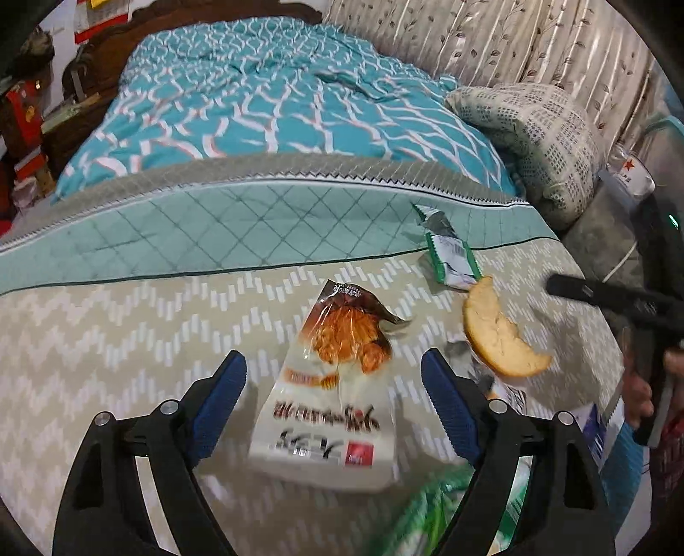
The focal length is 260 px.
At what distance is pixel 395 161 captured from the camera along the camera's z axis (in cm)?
29.3

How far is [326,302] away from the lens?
0.532 feet

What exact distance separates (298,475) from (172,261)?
17.2 centimetres

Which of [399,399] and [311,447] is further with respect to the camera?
[399,399]

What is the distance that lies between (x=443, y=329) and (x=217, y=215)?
0.671ft

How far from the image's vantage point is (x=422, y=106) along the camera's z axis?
52.2 cm

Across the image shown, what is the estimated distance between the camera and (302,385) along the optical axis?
0.486 ft

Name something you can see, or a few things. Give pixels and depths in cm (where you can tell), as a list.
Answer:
- green-and-white wrapper (452,260): 22.1 cm
- printed pillow (543,140)
- red-star bottle (628,171)
- quilted teal band (213,226)
- blurred green bag (431,505)
- white pastry bag (329,397): 14.7 cm

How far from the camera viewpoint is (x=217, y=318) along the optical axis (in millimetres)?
160

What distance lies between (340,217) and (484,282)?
0.472 ft

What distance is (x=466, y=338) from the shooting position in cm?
18.9

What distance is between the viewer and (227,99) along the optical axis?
0.44 meters

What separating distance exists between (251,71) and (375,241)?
838 mm

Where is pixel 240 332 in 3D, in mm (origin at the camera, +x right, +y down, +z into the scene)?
(-61, 29, 159)

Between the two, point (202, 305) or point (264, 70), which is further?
point (264, 70)

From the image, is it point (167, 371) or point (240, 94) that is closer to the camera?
point (167, 371)

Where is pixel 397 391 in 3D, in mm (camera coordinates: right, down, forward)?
(40, 68, 157)

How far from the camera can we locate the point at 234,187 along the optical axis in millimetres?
207
